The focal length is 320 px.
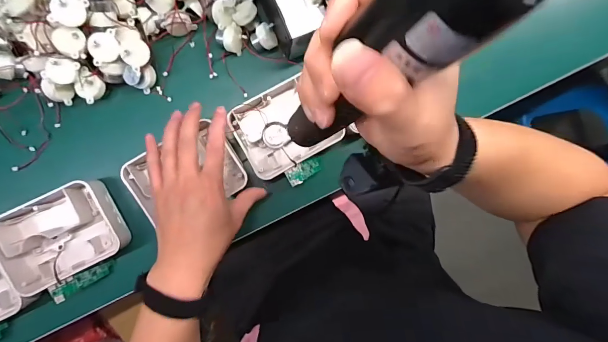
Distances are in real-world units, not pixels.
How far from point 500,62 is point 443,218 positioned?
0.295 meters

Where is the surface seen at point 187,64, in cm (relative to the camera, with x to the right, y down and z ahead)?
(-15.4, -14.0, 42.1)

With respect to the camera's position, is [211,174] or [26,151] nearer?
[211,174]

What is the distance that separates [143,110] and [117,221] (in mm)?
147

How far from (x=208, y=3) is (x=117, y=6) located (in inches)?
4.26

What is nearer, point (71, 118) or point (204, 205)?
point (204, 205)

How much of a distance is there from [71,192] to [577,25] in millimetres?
751

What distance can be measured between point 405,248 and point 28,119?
1.766 feet

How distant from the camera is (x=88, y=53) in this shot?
0.368m

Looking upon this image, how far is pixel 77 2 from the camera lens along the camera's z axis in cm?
35.0

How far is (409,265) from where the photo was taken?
444 millimetres

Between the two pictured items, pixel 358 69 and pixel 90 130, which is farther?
pixel 90 130

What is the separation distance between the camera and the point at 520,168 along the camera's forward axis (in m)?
0.262

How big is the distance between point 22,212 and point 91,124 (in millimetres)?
128

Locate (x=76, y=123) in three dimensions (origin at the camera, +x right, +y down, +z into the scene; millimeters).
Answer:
(-293, -62, 411)

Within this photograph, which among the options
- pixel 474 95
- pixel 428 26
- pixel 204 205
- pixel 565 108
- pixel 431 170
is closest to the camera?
pixel 428 26

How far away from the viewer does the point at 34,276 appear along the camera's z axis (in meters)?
0.395

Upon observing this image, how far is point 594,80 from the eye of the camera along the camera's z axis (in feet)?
2.745

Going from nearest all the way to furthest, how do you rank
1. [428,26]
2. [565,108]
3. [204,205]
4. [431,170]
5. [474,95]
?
1. [428,26]
2. [431,170]
3. [204,205]
4. [474,95]
5. [565,108]

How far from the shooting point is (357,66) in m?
0.124

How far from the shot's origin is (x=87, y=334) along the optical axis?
0.814 m

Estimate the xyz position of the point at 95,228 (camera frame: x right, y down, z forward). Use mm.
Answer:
(-277, 76, 422)

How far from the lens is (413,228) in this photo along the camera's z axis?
555 mm
